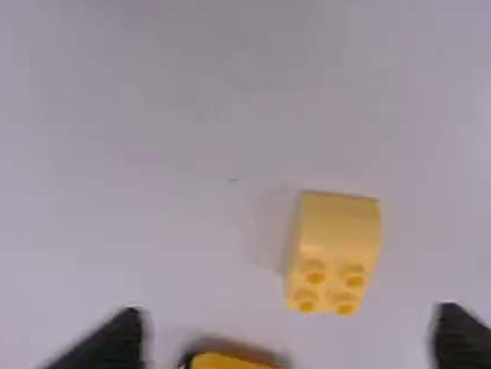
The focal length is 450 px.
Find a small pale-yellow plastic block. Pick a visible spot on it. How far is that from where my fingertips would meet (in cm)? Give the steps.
Where the fingertips would meet: pixel (292, 331), depth ≈ 9.5 cm
Small pale-yellow plastic block: pixel (334, 253), depth ≈ 17.0 cm
Ahead = object depth − fingertip depth = 17.0 − 9.5 = 7.5 cm
Right of the fingertips ≈ 1.6 cm
Down from the fingertips ≈ -0.2 cm
Distance = √(ahead² + right² + down²) = √(7.5² + 1.6² + (-0.2)²) = 7.7 cm
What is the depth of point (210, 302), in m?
0.204
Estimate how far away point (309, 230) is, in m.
0.168
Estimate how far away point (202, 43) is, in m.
0.143
